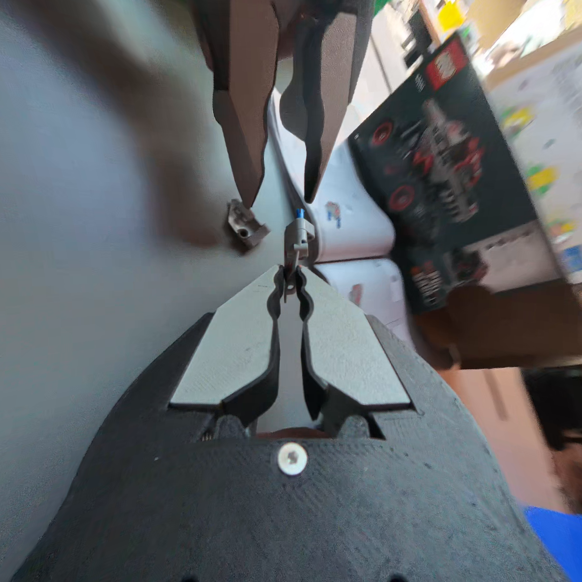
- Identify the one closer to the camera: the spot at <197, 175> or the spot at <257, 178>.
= spot at <257, 178>
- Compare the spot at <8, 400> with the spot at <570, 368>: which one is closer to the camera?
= spot at <8, 400>
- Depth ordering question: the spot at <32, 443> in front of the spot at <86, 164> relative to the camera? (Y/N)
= Y
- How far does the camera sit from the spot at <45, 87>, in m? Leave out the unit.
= 0.139
